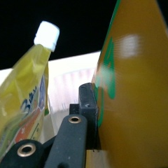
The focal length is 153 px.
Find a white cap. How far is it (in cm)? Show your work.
Pixel: (47, 33)
Opposite edges: (36, 32), (57, 39)
Size in the image = √((57 - 36)² + (39 - 32)²) = 22 px
True size ≈ 2.1 cm
Distance = focal length · true size / size in the image = 153 · 2.1 / 22 = 14.6 cm
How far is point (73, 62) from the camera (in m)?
0.397
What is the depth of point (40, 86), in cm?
16.1
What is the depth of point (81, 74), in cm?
26.6
